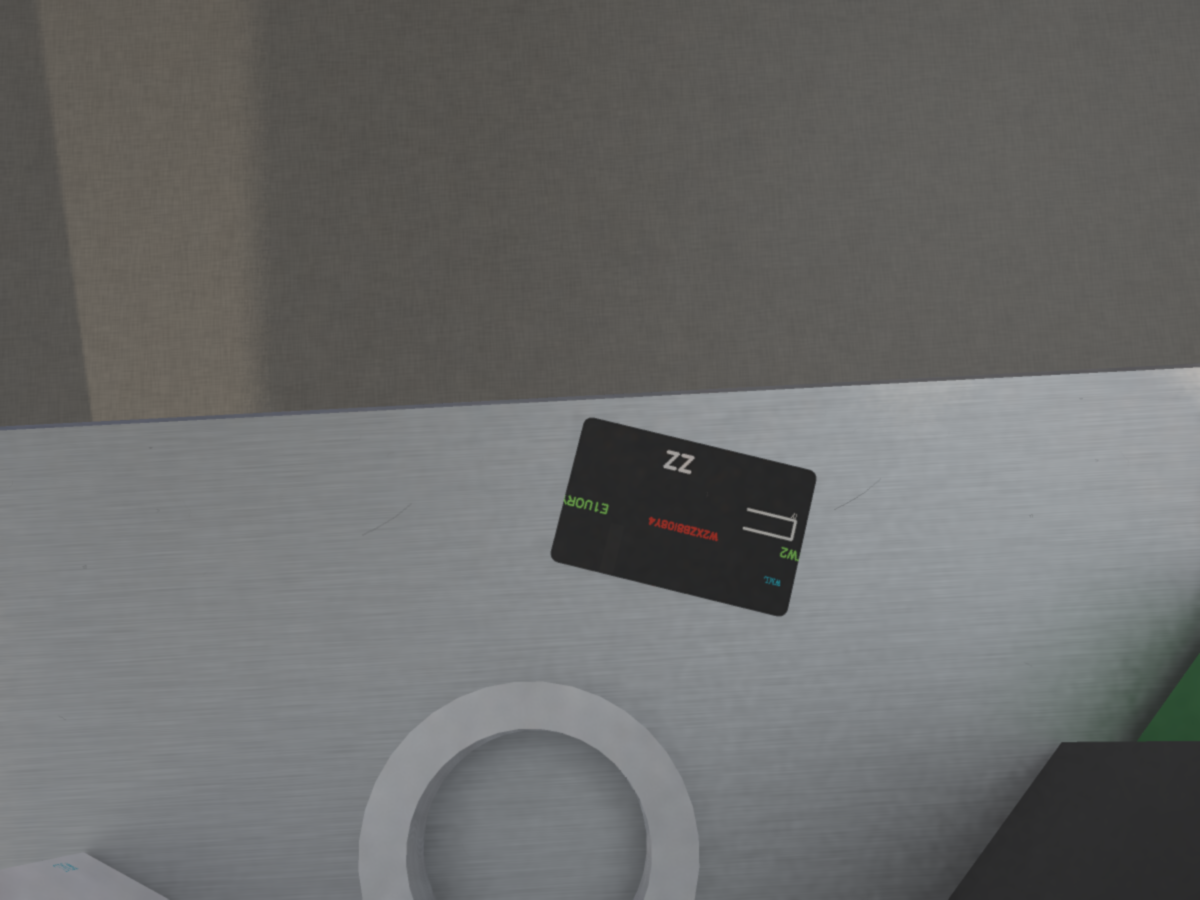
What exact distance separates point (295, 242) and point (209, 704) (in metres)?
1.04

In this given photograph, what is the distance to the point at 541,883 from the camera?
0.49 m

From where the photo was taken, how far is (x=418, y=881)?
0.47 meters

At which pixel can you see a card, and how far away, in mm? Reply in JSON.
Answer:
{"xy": [684, 516], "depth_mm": 519}

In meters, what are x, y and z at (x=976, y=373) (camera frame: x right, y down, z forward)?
(0.377, -0.077, 1.459)

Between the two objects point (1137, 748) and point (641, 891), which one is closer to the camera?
point (1137, 748)

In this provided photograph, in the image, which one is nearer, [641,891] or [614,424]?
[641,891]

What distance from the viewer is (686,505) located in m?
0.52

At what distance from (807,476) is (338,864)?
211 mm

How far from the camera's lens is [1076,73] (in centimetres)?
152.4

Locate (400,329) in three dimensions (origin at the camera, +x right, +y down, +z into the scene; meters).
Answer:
(-0.201, -0.121, 1.467)

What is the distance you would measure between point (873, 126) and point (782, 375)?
28.5 cm

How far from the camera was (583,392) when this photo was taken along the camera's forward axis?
145.4cm

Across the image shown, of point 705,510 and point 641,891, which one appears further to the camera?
point 705,510

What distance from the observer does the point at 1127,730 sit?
0.51 m

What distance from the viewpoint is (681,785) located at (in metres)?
0.45

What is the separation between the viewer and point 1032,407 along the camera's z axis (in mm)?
528

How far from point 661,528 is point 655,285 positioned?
0.98 meters
